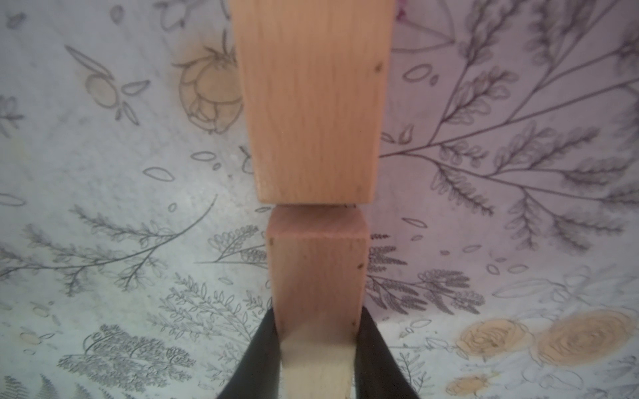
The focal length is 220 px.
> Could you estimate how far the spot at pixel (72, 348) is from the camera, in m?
~0.115m
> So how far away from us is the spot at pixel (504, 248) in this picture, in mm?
~80mm
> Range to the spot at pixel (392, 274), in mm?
~87mm
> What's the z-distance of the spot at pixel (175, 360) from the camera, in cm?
~12.0cm
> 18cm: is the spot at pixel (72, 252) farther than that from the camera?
no
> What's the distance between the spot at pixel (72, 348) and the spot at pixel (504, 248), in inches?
~8.0in
